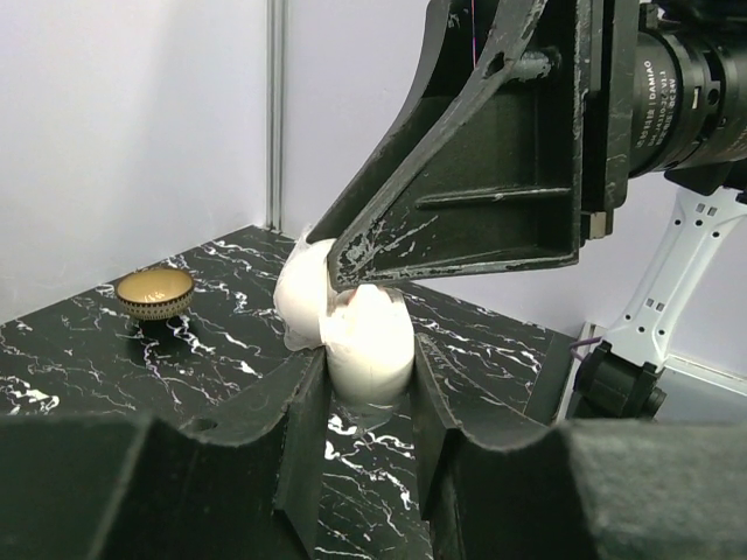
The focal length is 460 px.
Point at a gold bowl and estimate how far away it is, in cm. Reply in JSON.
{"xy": [156, 294], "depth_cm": 70.2}
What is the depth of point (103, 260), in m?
0.770
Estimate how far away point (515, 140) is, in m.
0.144
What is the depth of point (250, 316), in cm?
74.8
